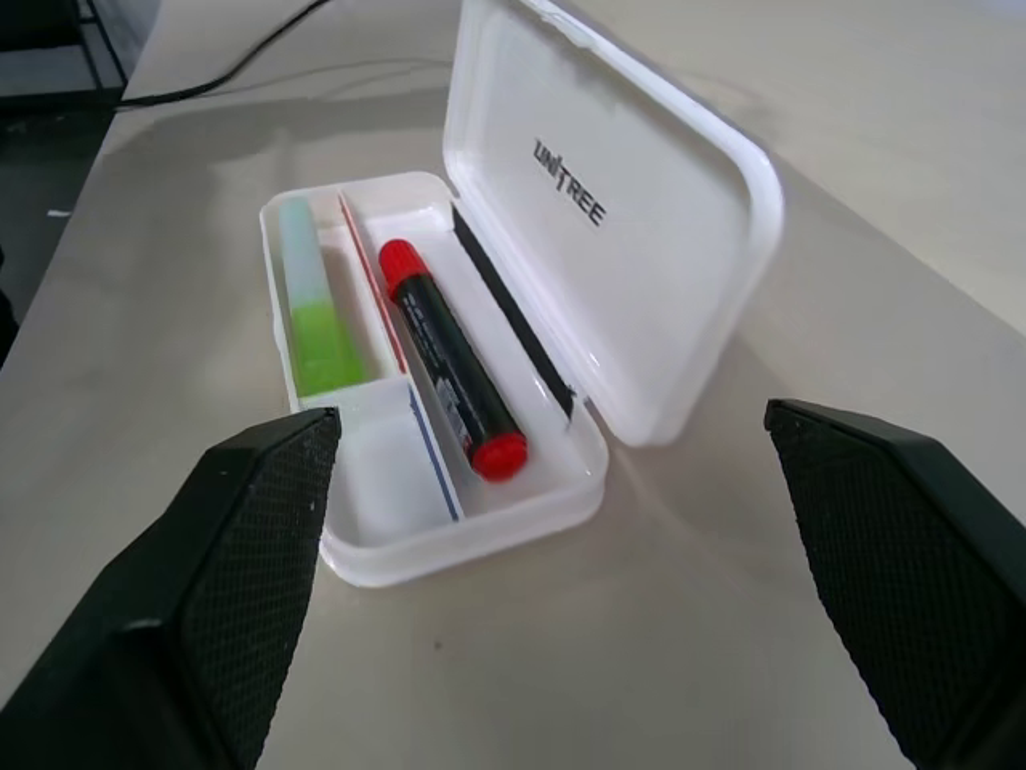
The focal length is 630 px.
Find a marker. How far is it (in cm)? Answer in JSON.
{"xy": [489, 437], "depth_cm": 17.0}
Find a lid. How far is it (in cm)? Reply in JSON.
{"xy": [626, 212], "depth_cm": 16.3}
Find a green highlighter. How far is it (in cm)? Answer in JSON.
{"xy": [326, 360], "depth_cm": 18.7}
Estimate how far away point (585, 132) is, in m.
0.176
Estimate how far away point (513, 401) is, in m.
0.196
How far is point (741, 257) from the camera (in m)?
0.124
